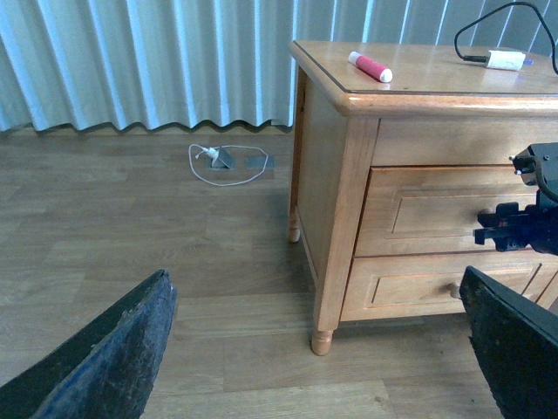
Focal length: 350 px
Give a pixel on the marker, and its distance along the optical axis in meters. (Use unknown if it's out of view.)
(x=370, y=66), 0.445 m
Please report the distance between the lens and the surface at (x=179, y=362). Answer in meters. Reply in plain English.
I'd say 0.655 m.
